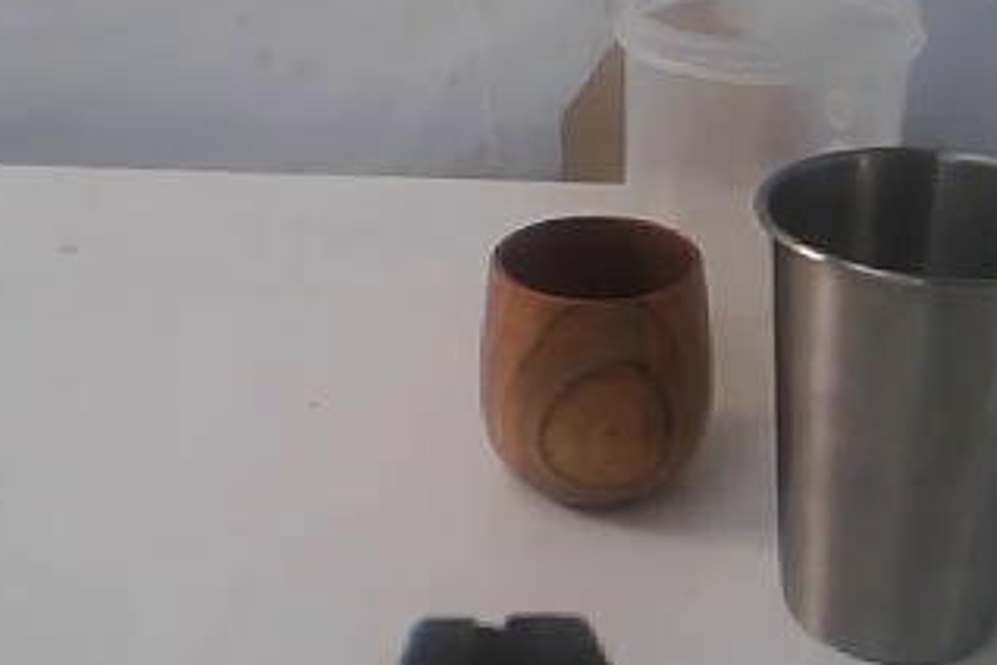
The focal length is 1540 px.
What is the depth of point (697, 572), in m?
0.467
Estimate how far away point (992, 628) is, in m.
0.436
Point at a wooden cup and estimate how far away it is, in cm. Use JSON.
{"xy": [594, 359], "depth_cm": 45.9}
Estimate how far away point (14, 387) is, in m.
0.578
